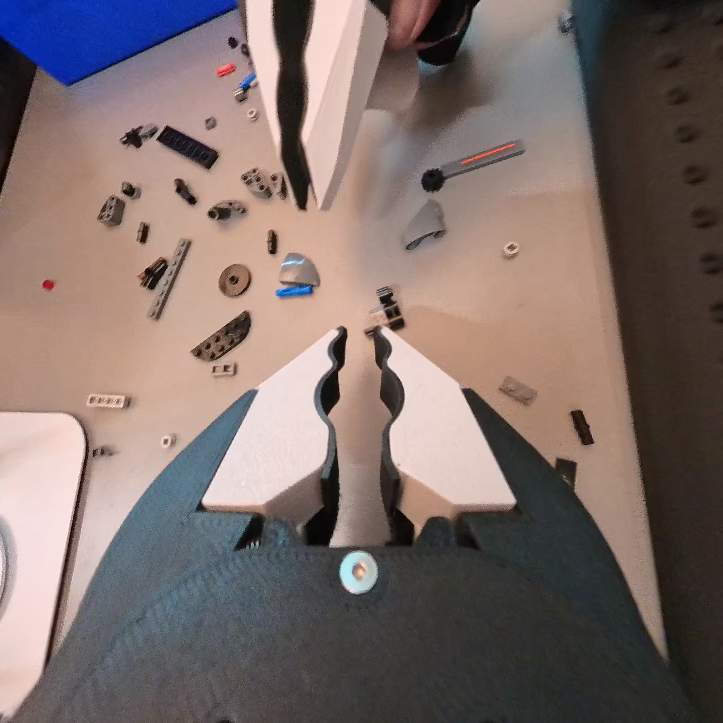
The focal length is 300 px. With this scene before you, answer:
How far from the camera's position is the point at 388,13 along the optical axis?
0.328ft

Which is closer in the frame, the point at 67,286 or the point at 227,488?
the point at 227,488

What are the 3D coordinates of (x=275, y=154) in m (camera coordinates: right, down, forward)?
(-0.064, -0.154, 0.225)

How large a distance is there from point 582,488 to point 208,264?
262mm

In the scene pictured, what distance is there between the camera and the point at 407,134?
202 mm

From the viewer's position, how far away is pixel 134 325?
22.5 cm

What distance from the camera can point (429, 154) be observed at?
195mm

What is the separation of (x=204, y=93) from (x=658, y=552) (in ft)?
1.382

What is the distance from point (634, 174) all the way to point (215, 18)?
365 millimetres

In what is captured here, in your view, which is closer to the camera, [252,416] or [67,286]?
[252,416]

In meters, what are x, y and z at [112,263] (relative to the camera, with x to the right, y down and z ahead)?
(-0.200, -0.079, 0.244)

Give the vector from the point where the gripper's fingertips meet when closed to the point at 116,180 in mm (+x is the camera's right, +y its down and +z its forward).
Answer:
(-211, -140, 110)

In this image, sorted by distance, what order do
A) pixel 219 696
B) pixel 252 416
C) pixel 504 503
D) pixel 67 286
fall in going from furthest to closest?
pixel 67 286 > pixel 252 416 > pixel 504 503 > pixel 219 696

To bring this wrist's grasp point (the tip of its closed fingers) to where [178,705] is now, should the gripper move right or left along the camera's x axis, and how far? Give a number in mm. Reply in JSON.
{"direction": "left", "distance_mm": 23}

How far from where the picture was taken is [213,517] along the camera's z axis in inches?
2.40

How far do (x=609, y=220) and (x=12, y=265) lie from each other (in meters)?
0.456

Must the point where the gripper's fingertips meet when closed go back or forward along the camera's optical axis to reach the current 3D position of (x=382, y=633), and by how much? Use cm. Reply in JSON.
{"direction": "back", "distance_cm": 10.9}

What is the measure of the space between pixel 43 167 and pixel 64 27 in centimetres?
11.7

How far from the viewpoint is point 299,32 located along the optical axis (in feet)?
0.397

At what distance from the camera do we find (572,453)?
0.145m

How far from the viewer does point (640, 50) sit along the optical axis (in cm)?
15.4

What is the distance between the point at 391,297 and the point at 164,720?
172 mm

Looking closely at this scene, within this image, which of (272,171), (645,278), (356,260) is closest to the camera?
(645,278)

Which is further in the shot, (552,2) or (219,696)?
(552,2)

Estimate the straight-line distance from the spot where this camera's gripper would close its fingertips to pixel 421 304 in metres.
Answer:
0.047

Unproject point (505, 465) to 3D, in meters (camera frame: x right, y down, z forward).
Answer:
(0.034, 0.024, 0.071)

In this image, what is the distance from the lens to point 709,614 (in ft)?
0.367
